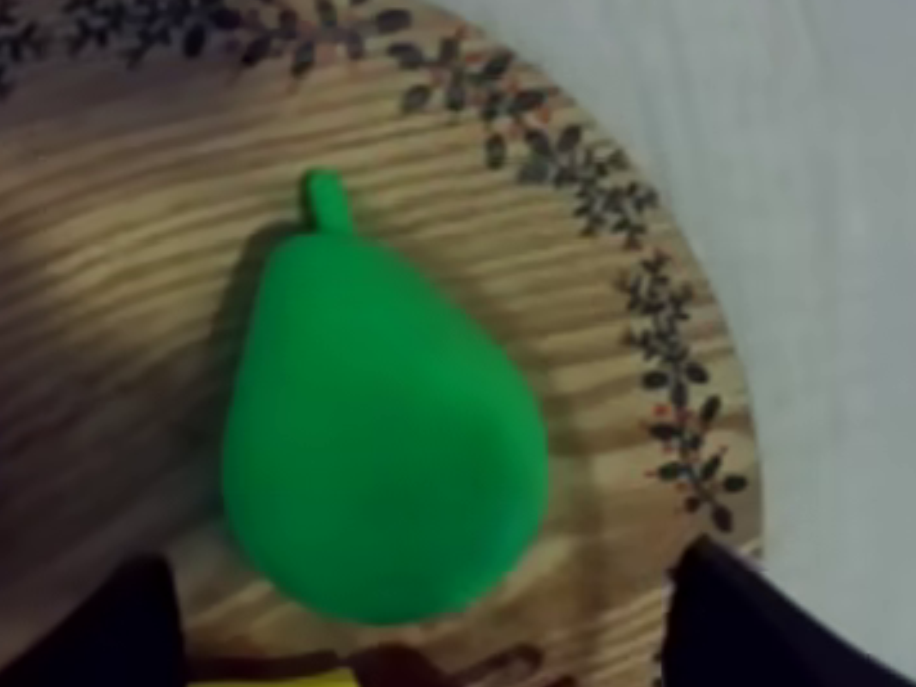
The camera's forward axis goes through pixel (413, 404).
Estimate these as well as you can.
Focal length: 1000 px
Give the position of the pear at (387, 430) in the camera frame (x right, y up, z backward), in cm.
-0.5, -0.5, -19.6
